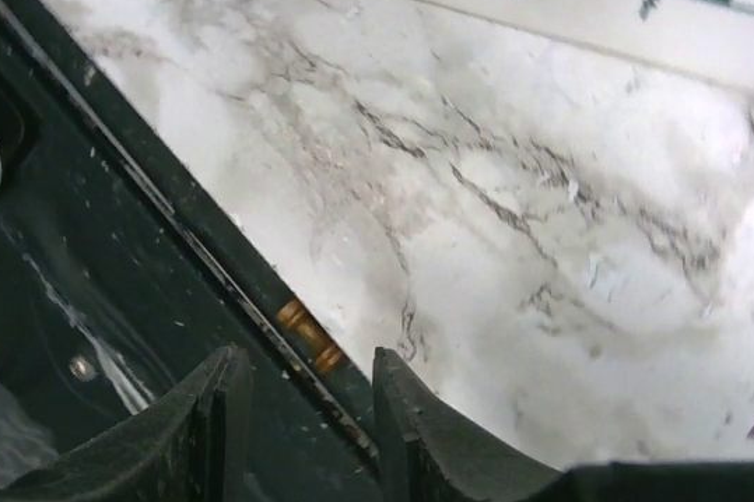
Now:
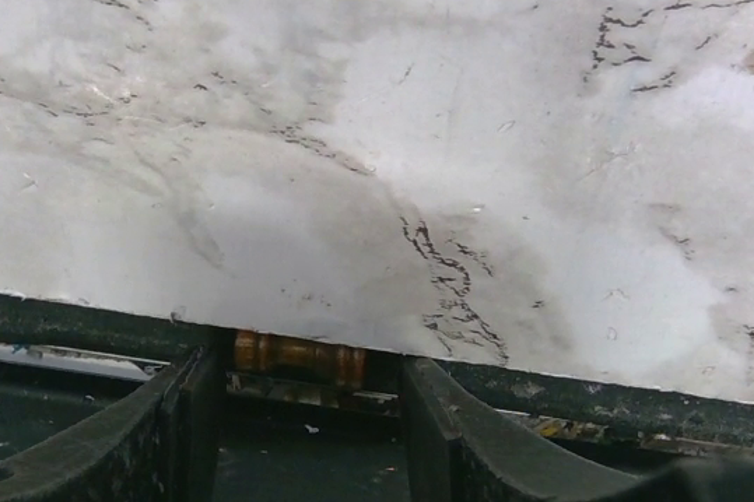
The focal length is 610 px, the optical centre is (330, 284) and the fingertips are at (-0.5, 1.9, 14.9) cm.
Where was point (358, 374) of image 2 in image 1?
[329, 364]
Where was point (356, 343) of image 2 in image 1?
[342, 345]
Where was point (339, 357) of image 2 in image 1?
[326, 351]
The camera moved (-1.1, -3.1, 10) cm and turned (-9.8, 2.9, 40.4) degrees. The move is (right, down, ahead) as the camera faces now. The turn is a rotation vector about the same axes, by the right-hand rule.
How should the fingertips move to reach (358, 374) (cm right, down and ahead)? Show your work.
Same point in image 1: (329, 364)
Lens distortion: small
With the camera's turn undone = (329, 364) rotated by (9.8, -2.9, -40.4) degrees = (317, 260)
Shift in y = 260 - 374 = -114 px
Pixels from centre = 260 - 284 = -24 px
Depth = (focal length · move down - pixels from centre · move ahead) / shift = (610 · (-3.1) - (-24) · 10) / (-114) = (-1891 - (-240)) / (-114) = -1651 / (-114) = 14.5 cm
Right of the camera = (x - centre x) · depth / focal length = (358 - 330) · 14.5 / 610 = 0.7 cm
Down from the camera = (y - centre y) · depth / focal length = (374 - 284) · 14.5 / 610 = 2.1 cm
Offset = (right, down, depth) - fingertips = (0.7, 2.1, 14.5) - (-0.5, 1.9, 14.9) = (1.2, 0.2, -0.4) cm
Would closing now pinch that exact spot? yes
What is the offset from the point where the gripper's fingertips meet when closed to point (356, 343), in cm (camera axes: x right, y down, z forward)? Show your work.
Same point in image 1: (342, 345)
Lens distortion: small
With the camera's turn undone = (342, 345) rotated by (9.8, -2.9, -40.4) degrees = (315, 237)
Shift in y = 237 - 343 = -106 px
Pixels from centre = 237 - 284 = -47 px
Depth = (focal length · move down - pixels from centre · move ahead) / shift = (610 · (-3.1) - (-47) · 10) / (-106) = (-1891 - (-470)) / (-106) = -1421 / (-106) = 13.4 cm
Right of the camera = (x - centre x) · depth / focal length = (356 - 330) · 13.4 / 610 = 0.6 cm
Down from the camera = (y - centre y) · depth / focal length = (343 - 284) · 13.4 / 610 = 1.3 cm
Offset = (right, down, depth) - fingertips = (0.6, 1.3, 13.4) - (-0.5, 1.9, 14.9) = (1.1, -0.6, -1.5) cm
Would closing now pinch that exact spot? maybe
